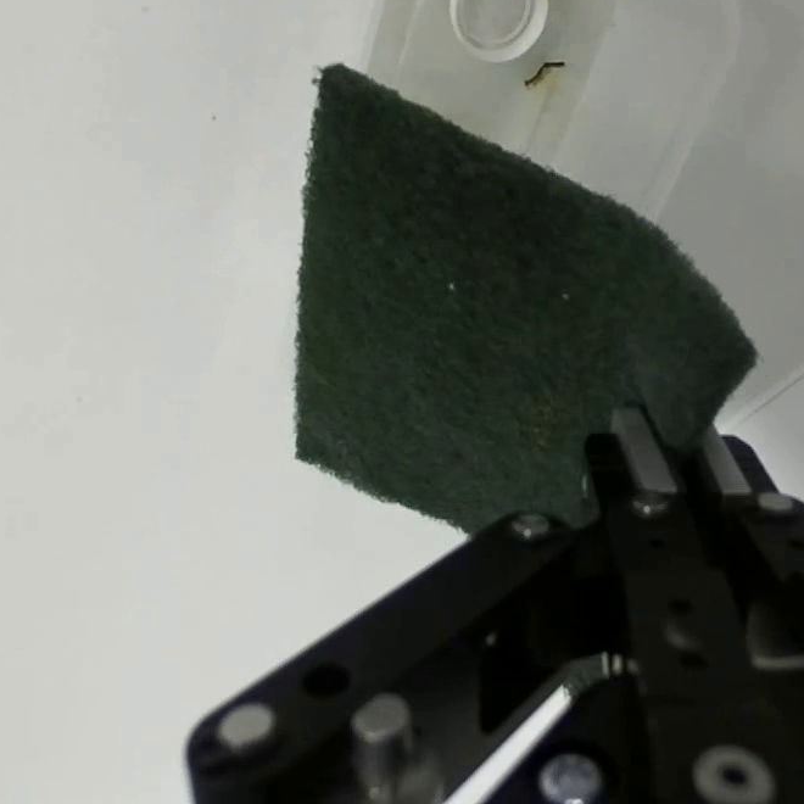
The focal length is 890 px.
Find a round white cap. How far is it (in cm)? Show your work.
Position in the image: (498, 7)
Opposite edges: (450, 7), (548, 7)
Size in pixels = 548 - 450 = 98 px
Physical size ≈ 3.4 cm
Depth = focal length × physical size / size in pixels = 890 × 3.4 / 98 = 30.9 cm
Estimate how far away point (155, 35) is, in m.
0.267
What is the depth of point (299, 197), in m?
0.317
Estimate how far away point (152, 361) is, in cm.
33.4
